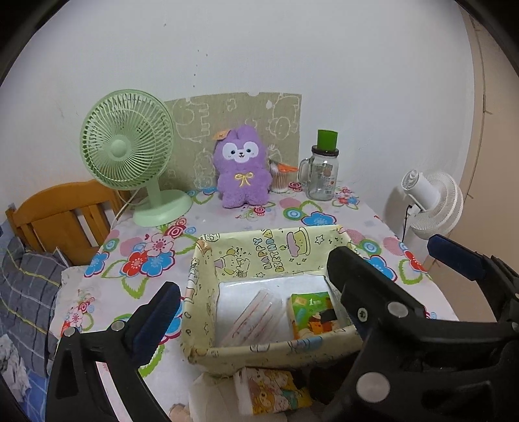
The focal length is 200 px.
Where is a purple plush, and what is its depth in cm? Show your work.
Position in the image: (240, 155)
Endpoints: (217, 169), (265, 163)
Size in the image = √((265 - 217)² + (169 - 163)²) = 48 px
Actual size ≈ 12.2 cm
Depth = focal length × actual size / size in the image = 200 × 12.2 / 48 = 50.8 cm
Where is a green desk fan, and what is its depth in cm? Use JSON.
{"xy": [126, 134], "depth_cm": 27.0}
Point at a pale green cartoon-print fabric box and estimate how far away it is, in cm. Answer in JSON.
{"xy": [274, 252], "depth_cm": 26.8}
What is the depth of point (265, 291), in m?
0.259
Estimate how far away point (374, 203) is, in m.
0.741
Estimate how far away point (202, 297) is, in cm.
19.6
